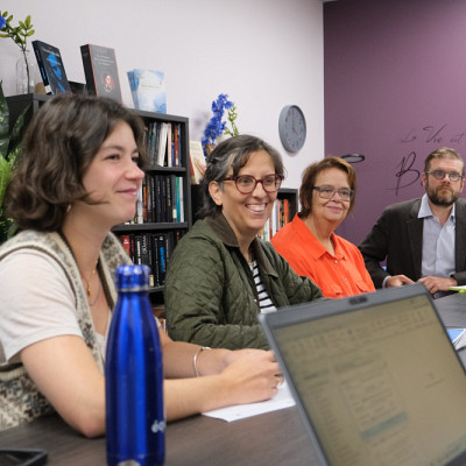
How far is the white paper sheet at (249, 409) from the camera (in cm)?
111.3
